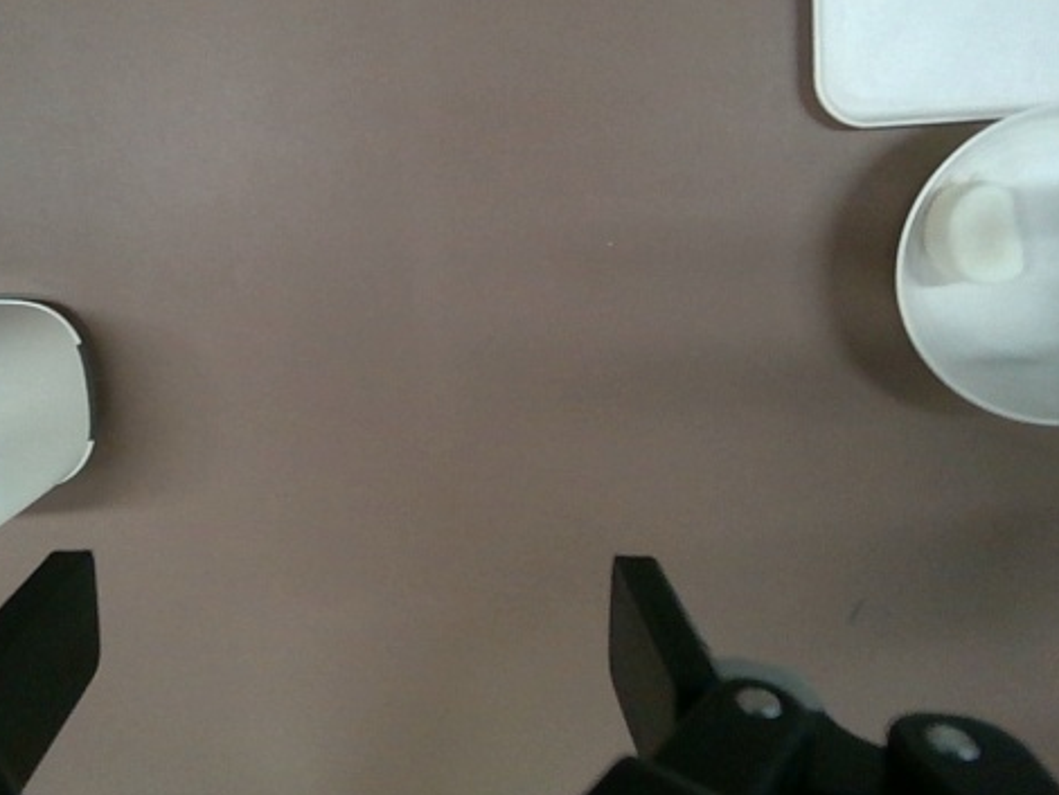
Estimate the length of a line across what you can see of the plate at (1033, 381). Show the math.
Physical size ≈ 19.5 cm
Edges: (1008, 118), (1008, 417)
Size in the image = 417 - 118 = 299 px
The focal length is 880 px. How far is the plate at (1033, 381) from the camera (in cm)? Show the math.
Distance = focal length × physical size / size in the image = 880 × 19.5 / 299 = 57.4 cm
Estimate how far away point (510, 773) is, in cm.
65.1
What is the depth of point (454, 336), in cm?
61.3
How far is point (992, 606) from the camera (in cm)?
61.7
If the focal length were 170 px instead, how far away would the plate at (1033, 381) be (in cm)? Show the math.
Distance = focal length × physical size / size in the image = 170 × 19.5 / 299 = 11.1 cm
